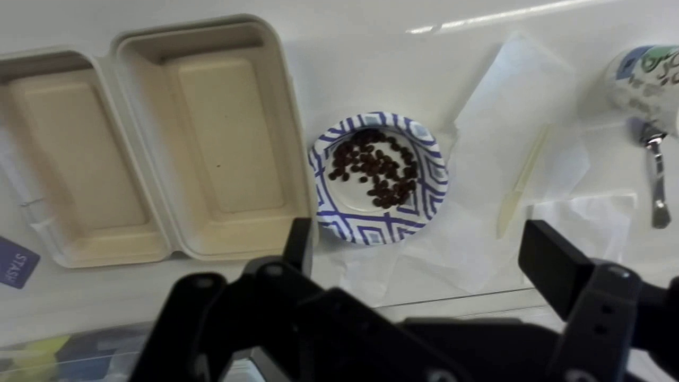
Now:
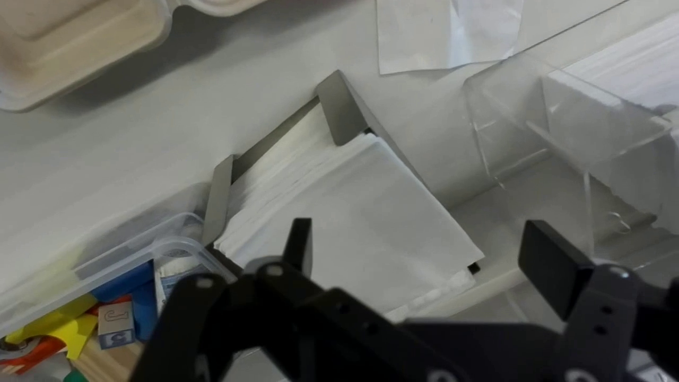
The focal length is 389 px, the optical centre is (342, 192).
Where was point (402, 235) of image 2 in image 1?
out of view
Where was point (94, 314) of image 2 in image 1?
[55, 380]
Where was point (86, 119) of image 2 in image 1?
[105, 269]
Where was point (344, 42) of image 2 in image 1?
hidden
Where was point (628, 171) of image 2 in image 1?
out of view
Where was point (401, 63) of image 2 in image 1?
hidden
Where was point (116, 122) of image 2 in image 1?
[122, 276]
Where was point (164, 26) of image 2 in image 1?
[165, 256]
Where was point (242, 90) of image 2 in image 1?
hidden
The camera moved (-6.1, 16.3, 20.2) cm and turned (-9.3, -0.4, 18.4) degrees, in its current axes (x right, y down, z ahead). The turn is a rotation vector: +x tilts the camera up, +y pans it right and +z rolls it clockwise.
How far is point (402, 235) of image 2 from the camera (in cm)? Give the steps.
In image 1: out of view, so can't triangulate
Depth ≈ 25.5 cm
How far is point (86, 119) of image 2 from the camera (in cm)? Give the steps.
In image 1: (105, 269)
Lens distortion: small
Corrected for the turn = (105, 269) rotated by (9.3, 0.4, -18.4) degrees = (142, 273)
Shift in y = 273 - 119 = 154 px
Pixels from centre = 273 - 192 = 81 px
Depth = (focal length * move down - pixels from centre * move ahead) / shift = (389 * 16.3 - 81 * 20.2) / 154 = (6340.7 - 1636.2) / 154 = 4704.5 / 154 = 30.5 cm
